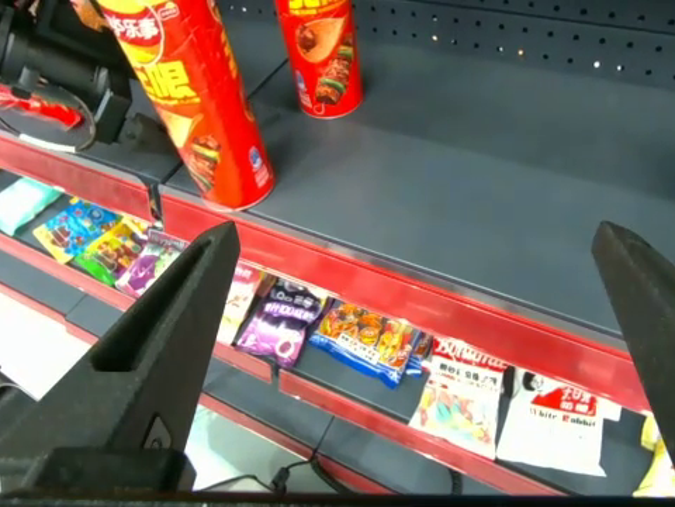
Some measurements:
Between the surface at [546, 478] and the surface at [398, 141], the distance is 49.3 centimeters.
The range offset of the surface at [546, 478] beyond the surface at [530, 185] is 22.6 centimeters.
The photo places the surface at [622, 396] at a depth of 27.8 centimeters.
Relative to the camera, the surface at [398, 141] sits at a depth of 42.5 centimeters.
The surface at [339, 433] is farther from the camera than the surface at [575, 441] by 48.1 centimeters.
